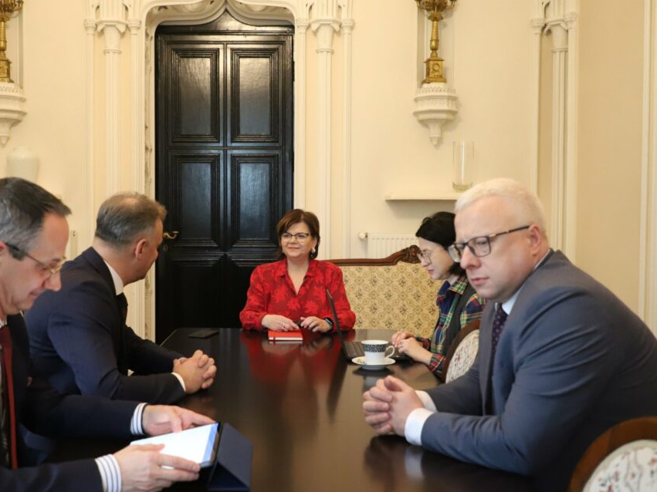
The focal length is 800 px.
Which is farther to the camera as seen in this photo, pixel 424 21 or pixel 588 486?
pixel 424 21

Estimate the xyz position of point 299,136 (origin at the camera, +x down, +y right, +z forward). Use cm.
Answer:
(-79, -21, 577)

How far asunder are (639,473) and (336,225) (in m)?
4.44

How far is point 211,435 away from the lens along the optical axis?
70.7 inches

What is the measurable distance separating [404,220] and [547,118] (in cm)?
124

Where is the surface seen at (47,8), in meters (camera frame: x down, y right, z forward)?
(-1.70, -2.02, 5.64)

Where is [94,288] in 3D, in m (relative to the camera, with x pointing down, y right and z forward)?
(0.13, -0.70, 2.37)

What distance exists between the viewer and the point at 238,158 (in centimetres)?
609

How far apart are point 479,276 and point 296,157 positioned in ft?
12.6

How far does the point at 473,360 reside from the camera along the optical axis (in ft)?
8.59

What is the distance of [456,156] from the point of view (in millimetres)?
5692

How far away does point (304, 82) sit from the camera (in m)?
5.74

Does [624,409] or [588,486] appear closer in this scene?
[588,486]

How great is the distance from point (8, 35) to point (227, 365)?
3.94 metres

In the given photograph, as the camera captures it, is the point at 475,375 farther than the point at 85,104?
No

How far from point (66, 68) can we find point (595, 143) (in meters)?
3.69

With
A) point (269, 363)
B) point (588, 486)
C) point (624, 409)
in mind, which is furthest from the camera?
point (269, 363)

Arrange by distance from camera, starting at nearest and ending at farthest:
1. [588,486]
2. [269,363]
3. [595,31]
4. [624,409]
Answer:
[588,486]
[624,409]
[269,363]
[595,31]

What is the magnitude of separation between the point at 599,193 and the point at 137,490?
436 centimetres

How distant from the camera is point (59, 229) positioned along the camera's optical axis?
66.2 inches

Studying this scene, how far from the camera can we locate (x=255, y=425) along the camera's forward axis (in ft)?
6.81

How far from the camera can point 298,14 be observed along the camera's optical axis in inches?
224

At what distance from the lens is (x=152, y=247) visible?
268cm
